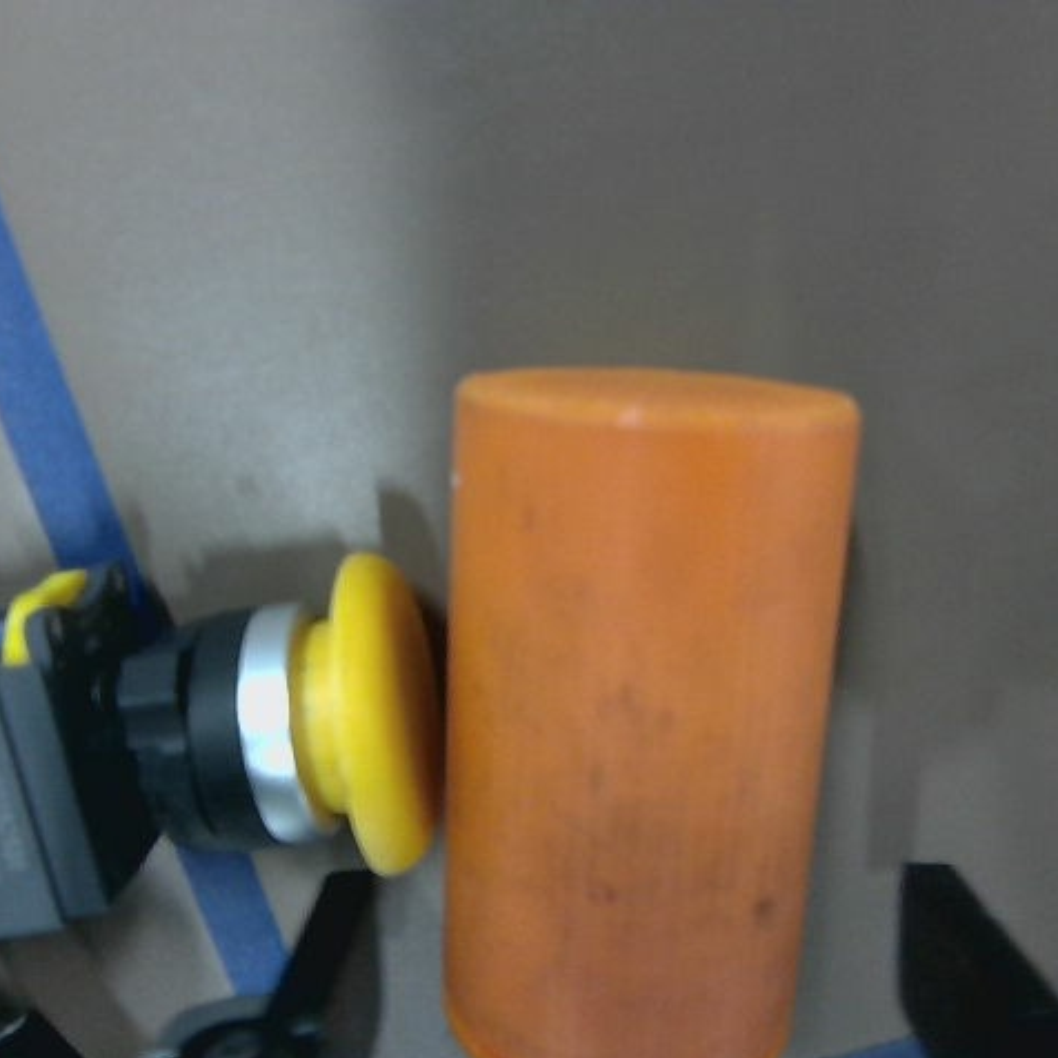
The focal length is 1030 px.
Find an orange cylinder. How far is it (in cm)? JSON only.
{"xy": [652, 516], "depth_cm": 10.3}
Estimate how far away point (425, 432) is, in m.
0.142
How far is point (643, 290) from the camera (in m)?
0.140
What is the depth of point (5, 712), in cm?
11.6
